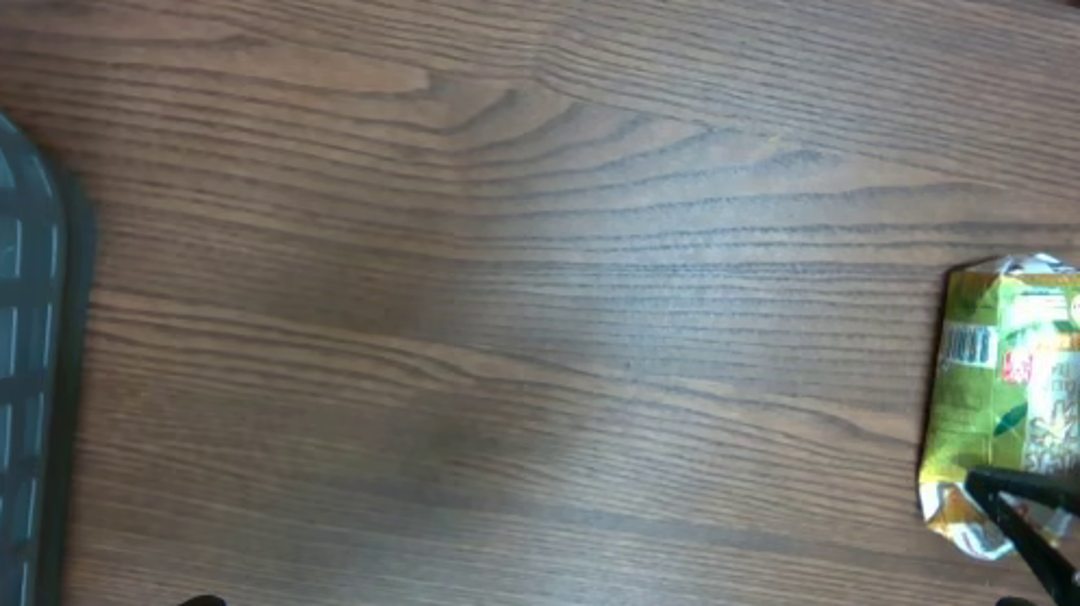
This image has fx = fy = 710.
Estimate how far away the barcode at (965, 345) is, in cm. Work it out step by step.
Physical size ≈ 2.5 cm
Opposite edges: (941, 343), (995, 348)
Size in the image = sqrt((995 - 941)^2 + (348 - 343)^2) = 54 px
Depth = focal length * physical size / size in the image = 710 * 2.5 / 54 = 32.9 cm
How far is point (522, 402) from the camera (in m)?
0.35
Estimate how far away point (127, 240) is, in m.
0.32
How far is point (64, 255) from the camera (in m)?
0.30
